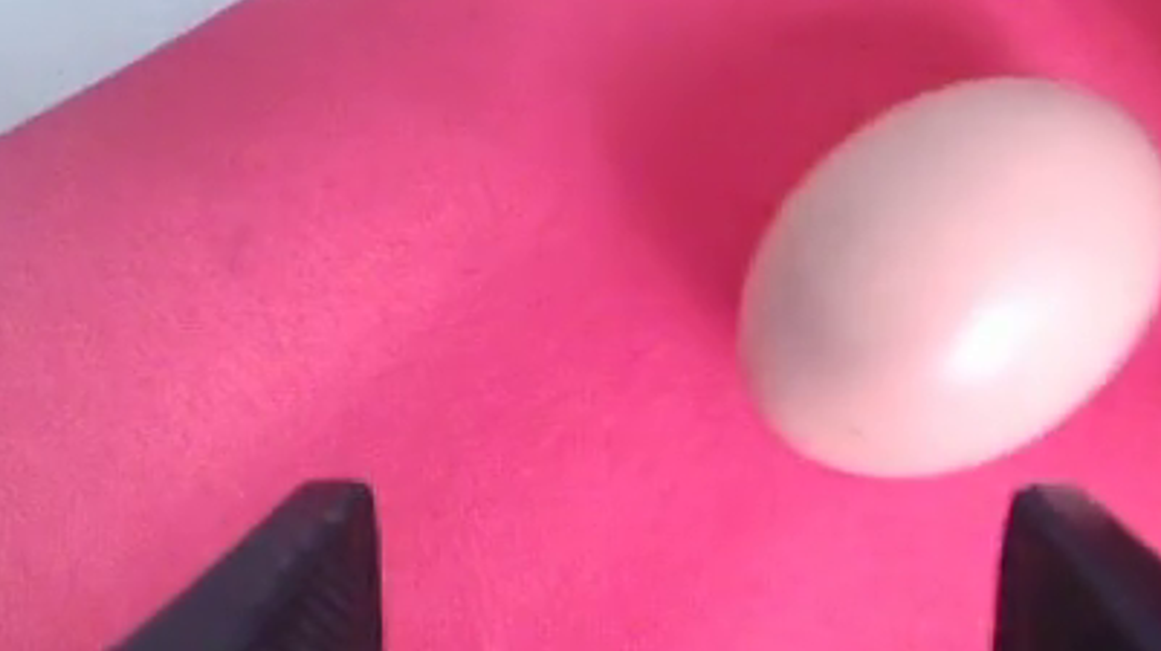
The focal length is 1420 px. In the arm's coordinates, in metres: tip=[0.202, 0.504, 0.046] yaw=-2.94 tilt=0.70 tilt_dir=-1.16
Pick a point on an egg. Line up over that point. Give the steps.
Egg: at (956, 276)
Going straight down, the gripper lands at: (773, 620)
Gap right in the picture ≈ 0.024 m
Gap up in the picture ≈ 0.037 m
Picture right, in the arm's axes = (cos(yaw), sin(yaw)) = (cos(-2.94), sin(-2.94)) = (-0.980, -0.200)
Picture up, in the arm's axes = (-sin(yaw), cos(yaw)) = (0.200, -0.980)
Move = gap right × picture right + gap up × picture up = 0.024 × (-0.980, -0.200) + 0.037 × (0.200, -0.980) = (-0.016, -0.041) m
New position = tip + move = (0.202, 0.504) + (-0.016, -0.041) = (0.186, 0.463) m
Distance to move = √((-0.016)² + (-0.041)²) = 0.044 m
Lined up already (within 0.02 m)? 0.044 ≥ 0.02, so no
